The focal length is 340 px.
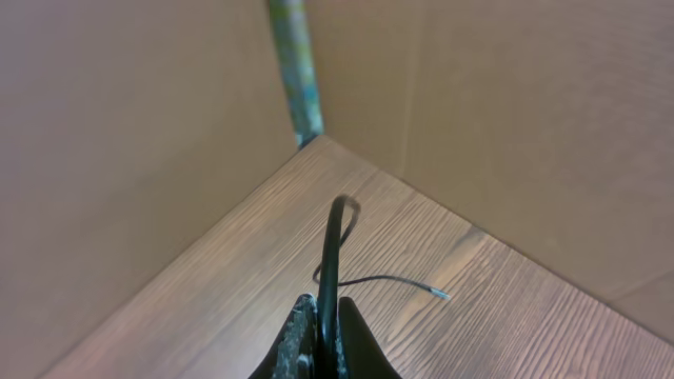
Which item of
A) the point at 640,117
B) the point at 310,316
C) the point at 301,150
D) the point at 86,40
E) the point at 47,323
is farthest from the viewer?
the point at 301,150

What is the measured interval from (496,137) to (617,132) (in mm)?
132

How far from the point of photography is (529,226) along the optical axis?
1.716 feet

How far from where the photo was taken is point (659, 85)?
0.978 ft

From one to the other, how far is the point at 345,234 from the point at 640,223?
0.41 metres

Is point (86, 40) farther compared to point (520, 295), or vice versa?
point (520, 295)

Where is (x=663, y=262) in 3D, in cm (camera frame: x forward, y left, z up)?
(40.7, -39.6, -9.0)

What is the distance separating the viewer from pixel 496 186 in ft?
1.69

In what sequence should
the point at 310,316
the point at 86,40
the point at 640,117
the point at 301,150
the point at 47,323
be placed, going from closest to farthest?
the point at 310,316 → the point at 640,117 → the point at 86,40 → the point at 47,323 → the point at 301,150

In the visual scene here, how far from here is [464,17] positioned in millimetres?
377

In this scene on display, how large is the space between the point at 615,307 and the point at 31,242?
2.692 feet

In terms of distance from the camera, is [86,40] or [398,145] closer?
[86,40]

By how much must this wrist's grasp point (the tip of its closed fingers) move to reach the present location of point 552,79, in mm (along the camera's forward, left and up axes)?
(261, -230, 149)

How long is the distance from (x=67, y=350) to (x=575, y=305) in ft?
2.67

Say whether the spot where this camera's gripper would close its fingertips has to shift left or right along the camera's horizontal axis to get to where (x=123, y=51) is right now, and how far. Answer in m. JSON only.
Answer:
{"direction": "left", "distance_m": 0.245}

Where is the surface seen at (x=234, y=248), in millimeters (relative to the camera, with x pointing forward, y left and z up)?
(636, 186, -114)

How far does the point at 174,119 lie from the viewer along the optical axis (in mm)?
487

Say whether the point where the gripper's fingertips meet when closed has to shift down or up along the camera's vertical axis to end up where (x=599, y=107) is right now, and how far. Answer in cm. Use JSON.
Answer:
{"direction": "up", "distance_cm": 11.6}

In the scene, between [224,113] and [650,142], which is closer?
[650,142]

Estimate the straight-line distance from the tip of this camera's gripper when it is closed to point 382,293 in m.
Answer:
0.49

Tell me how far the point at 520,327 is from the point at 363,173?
382 millimetres

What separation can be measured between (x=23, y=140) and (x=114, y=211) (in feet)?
0.50

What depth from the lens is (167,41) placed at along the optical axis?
16.80 inches

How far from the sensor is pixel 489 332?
513 millimetres

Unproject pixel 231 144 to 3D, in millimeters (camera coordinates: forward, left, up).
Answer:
(594, 179, 75)

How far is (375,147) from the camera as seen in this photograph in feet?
2.22

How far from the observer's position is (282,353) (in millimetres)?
64
